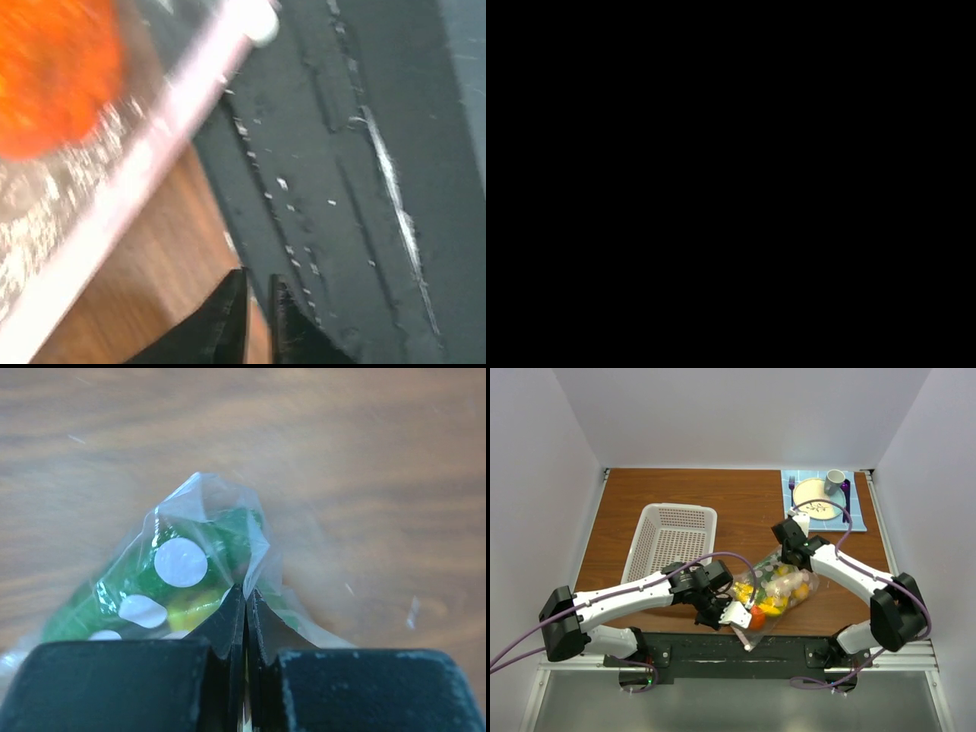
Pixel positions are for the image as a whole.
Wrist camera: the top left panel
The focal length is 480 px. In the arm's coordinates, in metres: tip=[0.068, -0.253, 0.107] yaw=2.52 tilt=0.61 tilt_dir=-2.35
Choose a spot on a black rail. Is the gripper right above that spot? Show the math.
Black rail: pixel (375, 149)
Going straight down, the gripper lands at: (243, 205)
Gap right in the image ≈ 0.066 m
Gap up in the image ≈ 0.029 m
Image right, in the arm's axes = (cos(yaw), sin(yaw)) = (cos(2.52), sin(2.52)) = (-0.813, 0.582)
Image up, in the arm's axes = (-sin(yaw), cos(yaw)) = (-0.582, -0.813)
Move = gap right · image right + gap up · image up = 0.066 · (-0.813, 0.582) + 0.029 · (-0.582, -0.813) = (-0.071, 0.015) m
Goal = tip + move = (0.068, -0.253) + (-0.071, 0.015) = (-0.003, -0.238) m
Distance to move = √((-0.071)² + 0.015²) = 0.073 m
Lined up (within 0.02 m)? 0.073 ≥ 0.02, so no
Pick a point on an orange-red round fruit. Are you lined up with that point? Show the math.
Orange-red round fruit: pixel (31, 38)
Going straight down, the gripper lands at: (243, 205)
Gap right in the image ≈ -0.084 m
Gap up in the image ≈ 0.076 m
Image right, in the arm's axes = (cos(yaw), sin(yaw)) = (cos(2.52), sin(2.52)) = (-0.813, 0.582)
Image up, in the arm's axes = (-sin(yaw), cos(yaw)) = (-0.582, -0.813)
Move = gap right · image right + gap up · image up = -0.084 · (-0.813, 0.582) + 0.076 · (-0.582, -0.813) = (0.024, -0.111) m
Goal = tip + move = (0.068, -0.253) + (0.024, -0.111) = (0.092, -0.364) m
Distance to move = √(0.024² + (-0.111)²) = 0.114 m
Lined up (within 0.02 m)? 0.114 ≥ 0.02, so no
